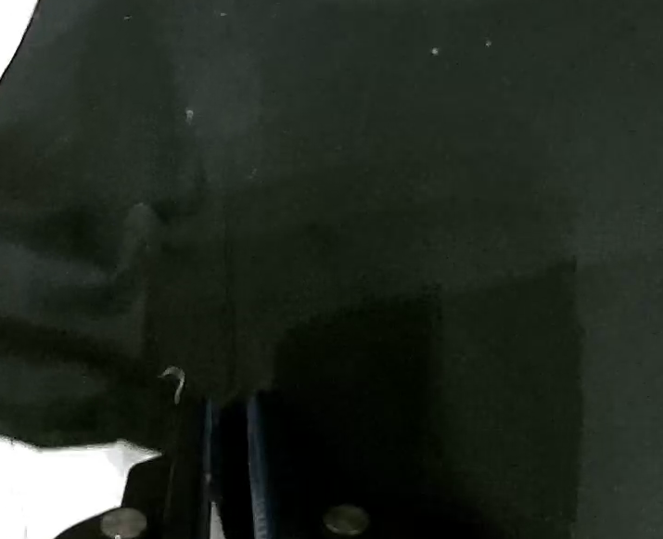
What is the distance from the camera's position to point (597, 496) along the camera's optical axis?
92mm

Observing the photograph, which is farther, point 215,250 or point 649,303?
point 215,250

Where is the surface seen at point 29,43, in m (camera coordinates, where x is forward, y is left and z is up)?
(0.200, 0.122, 0.095)

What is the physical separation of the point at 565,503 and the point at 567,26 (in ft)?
0.293

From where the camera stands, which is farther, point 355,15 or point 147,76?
point 147,76

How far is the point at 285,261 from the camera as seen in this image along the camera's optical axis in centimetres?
13.6

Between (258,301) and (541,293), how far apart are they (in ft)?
0.226

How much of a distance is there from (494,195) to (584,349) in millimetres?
33

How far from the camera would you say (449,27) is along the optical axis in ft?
0.359

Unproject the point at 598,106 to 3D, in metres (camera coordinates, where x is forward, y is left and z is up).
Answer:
(0.095, -0.050, 0.029)

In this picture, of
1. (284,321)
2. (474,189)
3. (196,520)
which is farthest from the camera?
(284,321)

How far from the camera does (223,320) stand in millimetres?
144

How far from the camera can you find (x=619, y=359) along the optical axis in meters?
0.091

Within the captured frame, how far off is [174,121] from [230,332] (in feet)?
0.206

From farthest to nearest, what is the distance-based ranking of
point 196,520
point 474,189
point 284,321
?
point 284,321, point 474,189, point 196,520

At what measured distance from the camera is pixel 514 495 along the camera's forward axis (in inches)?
4.04

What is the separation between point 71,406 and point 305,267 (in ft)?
0.248

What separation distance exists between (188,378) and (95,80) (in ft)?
0.351

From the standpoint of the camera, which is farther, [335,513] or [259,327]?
[259,327]

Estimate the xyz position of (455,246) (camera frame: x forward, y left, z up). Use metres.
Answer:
(0.112, -0.025, 0.004)

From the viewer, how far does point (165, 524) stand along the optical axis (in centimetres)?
8.0

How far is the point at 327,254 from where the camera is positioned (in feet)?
0.426

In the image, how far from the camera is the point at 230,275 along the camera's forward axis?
0.473 ft
